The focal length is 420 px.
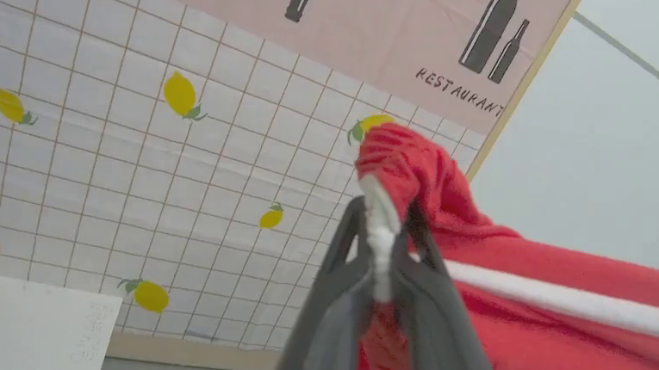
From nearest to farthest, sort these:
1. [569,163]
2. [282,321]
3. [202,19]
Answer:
1. [202,19]
2. [282,321]
3. [569,163]

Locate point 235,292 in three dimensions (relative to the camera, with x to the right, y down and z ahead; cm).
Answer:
(-16.6, 18.8, 76.5)

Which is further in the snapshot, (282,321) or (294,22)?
(282,321)

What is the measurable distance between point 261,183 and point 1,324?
401mm

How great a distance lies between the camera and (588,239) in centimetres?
116.5

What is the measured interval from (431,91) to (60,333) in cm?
65.2

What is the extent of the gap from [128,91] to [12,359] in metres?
0.379

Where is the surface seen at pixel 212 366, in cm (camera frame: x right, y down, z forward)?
(-22.8, 35.3, 84.5)

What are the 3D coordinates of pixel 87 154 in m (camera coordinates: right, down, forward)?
(-0.330, -0.042, 0.602)

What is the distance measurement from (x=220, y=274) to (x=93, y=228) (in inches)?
8.07

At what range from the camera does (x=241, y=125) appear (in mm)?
625

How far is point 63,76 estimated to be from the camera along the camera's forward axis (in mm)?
548

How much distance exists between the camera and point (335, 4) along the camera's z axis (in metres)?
0.571

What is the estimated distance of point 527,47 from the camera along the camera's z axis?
25.82 inches

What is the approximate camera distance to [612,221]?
1.154 m

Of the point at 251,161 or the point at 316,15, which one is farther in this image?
the point at 251,161

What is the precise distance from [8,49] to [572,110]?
1027mm

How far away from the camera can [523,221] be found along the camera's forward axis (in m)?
1.067

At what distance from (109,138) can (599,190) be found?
3.717ft

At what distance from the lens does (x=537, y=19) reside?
0.637 metres

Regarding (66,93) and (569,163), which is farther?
(569,163)

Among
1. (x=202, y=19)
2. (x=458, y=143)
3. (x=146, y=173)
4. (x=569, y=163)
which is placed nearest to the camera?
(x=202, y=19)

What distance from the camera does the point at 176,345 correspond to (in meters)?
0.799
